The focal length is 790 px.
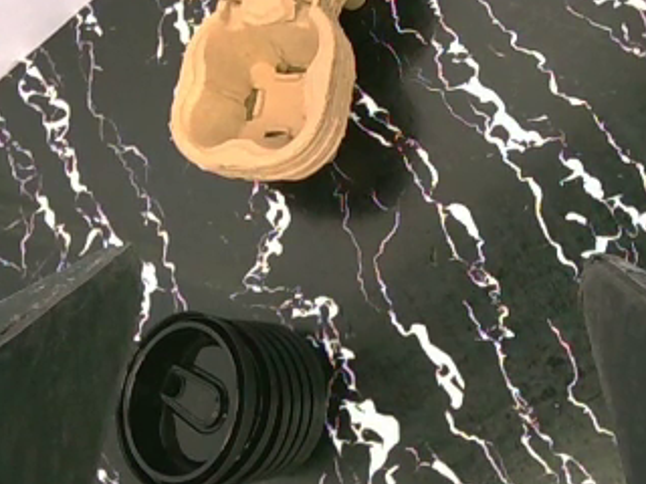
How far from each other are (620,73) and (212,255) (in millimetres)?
282

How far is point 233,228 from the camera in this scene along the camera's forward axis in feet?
1.738

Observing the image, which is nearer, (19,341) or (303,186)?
(19,341)

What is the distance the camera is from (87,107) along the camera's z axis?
613 millimetres

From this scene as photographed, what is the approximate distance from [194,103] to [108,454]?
24.0 cm

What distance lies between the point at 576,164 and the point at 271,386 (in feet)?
0.674

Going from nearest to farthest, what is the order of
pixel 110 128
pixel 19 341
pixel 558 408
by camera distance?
pixel 19 341 < pixel 558 408 < pixel 110 128

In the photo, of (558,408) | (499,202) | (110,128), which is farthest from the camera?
(110,128)

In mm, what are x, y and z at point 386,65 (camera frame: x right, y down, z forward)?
(41, -115, 501)

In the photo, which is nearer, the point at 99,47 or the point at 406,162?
the point at 406,162

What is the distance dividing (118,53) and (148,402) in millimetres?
298

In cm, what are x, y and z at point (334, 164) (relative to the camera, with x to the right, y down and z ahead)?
(0.7, -5.0, 50.4)

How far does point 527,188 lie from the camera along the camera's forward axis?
44.3cm

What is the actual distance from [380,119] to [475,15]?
89 mm

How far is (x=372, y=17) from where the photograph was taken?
1.683 ft

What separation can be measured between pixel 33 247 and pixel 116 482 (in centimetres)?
19.1

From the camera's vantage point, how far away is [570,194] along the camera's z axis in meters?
0.431

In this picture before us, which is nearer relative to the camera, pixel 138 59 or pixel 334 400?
pixel 334 400

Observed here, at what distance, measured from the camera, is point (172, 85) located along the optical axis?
57.9 centimetres

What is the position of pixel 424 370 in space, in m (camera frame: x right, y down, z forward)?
(0.058, 0.072, 0.451)

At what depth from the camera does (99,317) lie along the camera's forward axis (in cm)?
13.5

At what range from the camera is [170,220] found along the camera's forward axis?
555 millimetres

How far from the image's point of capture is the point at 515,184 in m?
0.447
